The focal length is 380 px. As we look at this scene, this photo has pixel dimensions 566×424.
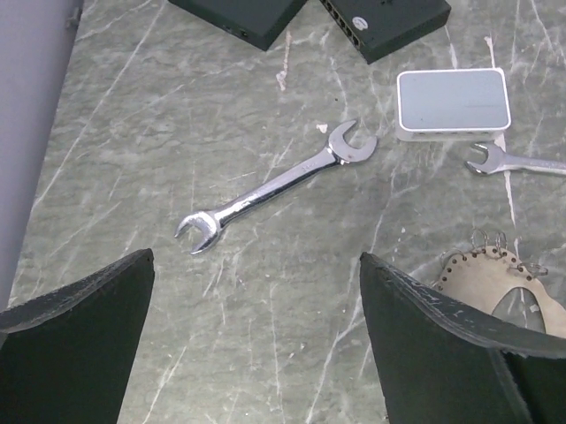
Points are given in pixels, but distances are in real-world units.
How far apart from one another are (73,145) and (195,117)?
0.148 m

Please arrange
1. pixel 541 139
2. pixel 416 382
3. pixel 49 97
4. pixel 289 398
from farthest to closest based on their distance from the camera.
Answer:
pixel 49 97
pixel 541 139
pixel 289 398
pixel 416 382

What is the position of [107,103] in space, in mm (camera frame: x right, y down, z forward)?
(-210, -130, 450)

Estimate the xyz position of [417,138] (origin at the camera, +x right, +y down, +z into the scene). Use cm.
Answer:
(13.6, -7.4, 38.9)

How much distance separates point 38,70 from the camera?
0.463m

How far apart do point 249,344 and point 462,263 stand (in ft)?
0.687

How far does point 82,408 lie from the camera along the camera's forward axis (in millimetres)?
91

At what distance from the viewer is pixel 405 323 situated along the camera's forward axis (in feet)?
0.321

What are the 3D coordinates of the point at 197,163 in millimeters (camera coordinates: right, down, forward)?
(-93, -52, 413)

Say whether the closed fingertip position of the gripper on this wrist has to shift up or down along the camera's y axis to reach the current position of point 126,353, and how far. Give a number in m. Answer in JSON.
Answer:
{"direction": "down", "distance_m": 0.027}

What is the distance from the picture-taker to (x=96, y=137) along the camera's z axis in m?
0.437

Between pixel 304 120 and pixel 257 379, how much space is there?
264 mm

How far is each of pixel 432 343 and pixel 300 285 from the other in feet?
0.931

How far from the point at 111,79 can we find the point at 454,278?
44.2 cm

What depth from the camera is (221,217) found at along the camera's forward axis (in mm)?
386

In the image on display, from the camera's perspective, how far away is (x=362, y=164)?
39.3 cm

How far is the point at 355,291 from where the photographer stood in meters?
0.356

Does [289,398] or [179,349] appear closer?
[289,398]

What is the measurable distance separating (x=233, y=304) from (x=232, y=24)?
0.316 m

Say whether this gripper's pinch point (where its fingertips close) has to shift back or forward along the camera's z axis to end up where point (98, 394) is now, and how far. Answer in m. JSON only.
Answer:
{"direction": "back", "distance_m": 0.049}

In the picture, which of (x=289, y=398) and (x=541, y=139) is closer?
(x=289, y=398)

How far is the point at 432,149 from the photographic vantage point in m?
0.389

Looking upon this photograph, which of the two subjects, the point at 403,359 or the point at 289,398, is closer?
the point at 403,359

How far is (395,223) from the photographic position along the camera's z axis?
37.1 centimetres

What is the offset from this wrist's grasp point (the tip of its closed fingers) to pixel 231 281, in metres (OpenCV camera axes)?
(-0.040, 0.049, 0.222)

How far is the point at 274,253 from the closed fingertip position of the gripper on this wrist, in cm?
22.7

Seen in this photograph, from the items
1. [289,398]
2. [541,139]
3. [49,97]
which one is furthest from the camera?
[49,97]
